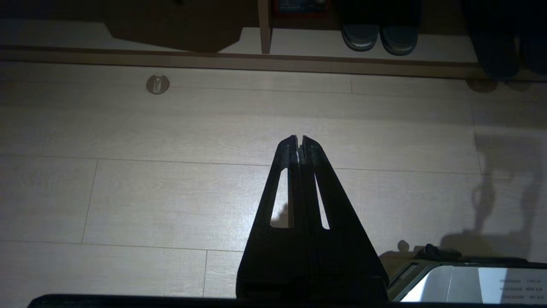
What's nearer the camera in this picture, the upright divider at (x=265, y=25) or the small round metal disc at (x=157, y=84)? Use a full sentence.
Measured from the camera, the closer of the upright divider at (x=265, y=25) and the small round metal disc at (x=157, y=84) is the upright divider.
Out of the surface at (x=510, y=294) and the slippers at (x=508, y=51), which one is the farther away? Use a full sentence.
Between the slippers at (x=508, y=51) and the surface at (x=510, y=294), the one that lies farther from the camera is the slippers at (x=508, y=51).
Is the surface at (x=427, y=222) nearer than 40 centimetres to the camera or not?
No
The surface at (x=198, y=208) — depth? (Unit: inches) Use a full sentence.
In this image, the depth of the surface at (x=198, y=208) is roughly 25.3 inches.
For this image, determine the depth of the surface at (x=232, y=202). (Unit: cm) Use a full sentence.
Along the camera's viewing axis, the surface at (x=232, y=202) is 64.6 centimetres out.
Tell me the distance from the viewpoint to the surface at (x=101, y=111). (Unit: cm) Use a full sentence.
The range from the camera to the surface at (x=101, y=111) is 70.2 centimetres.
